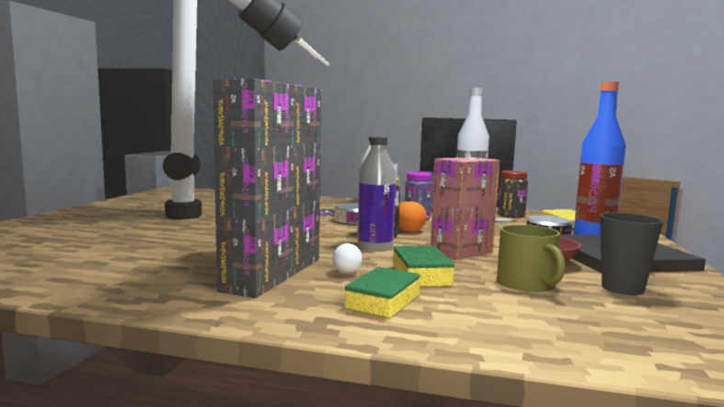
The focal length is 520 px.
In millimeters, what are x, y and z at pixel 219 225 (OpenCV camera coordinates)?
(-176, 27, 636)

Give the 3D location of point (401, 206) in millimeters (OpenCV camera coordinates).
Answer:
(78, 6, 1009)

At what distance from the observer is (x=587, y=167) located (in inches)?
38.19

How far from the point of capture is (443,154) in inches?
81.76

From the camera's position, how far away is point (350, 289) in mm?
600

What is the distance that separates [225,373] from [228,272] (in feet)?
5.940

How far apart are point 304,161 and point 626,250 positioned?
44.8cm

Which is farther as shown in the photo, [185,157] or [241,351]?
[185,157]

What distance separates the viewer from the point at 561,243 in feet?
2.802

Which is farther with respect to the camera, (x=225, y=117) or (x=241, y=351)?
(x=225, y=117)

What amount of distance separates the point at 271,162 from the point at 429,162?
4.943 ft

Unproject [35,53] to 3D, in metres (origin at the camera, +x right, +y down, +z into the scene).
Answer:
(-1.264, -0.582, 1.990)

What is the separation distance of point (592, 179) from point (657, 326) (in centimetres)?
43.3

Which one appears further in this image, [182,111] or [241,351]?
[182,111]

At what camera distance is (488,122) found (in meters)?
2.017

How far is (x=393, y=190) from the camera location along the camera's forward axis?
87.0 centimetres

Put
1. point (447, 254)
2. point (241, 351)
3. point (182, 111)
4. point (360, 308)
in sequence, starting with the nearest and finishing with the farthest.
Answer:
1. point (241, 351)
2. point (360, 308)
3. point (447, 254)
4. point (182, 111)

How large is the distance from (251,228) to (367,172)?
285 millimetres

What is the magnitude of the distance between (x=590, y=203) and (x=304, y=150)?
57.0 cm

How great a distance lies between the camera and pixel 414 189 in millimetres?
1129

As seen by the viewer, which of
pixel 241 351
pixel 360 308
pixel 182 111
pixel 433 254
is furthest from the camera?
pixel 182 111

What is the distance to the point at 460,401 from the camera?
2093mm

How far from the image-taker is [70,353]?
2.264 meters
